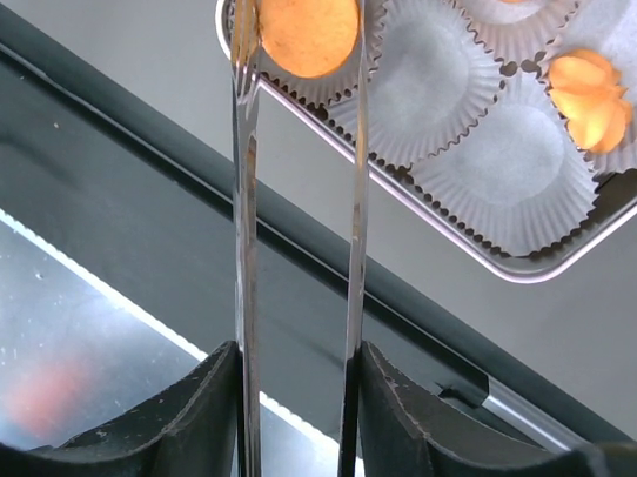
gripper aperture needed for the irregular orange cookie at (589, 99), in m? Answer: 0.025 m
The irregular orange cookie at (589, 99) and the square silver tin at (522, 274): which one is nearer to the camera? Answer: the irregular orange cookie
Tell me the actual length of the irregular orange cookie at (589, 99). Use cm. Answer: 4.1 cm
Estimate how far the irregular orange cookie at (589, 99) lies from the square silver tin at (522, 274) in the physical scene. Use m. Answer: 0.072 m
